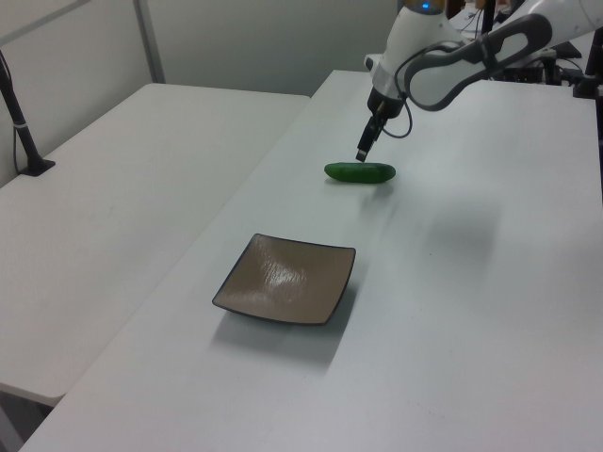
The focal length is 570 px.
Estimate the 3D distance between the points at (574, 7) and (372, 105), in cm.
42.7
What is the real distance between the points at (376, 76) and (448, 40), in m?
0.162
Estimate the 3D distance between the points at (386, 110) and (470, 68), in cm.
24.8
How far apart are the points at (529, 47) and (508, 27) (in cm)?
4.6
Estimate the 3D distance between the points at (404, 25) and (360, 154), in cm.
30.1
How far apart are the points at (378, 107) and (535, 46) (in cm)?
35.2
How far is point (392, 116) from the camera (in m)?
1.212
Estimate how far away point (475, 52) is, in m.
0.962
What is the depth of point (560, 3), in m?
0.900
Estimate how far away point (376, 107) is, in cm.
120.2
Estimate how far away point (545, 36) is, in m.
0.916
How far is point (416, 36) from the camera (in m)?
1.068
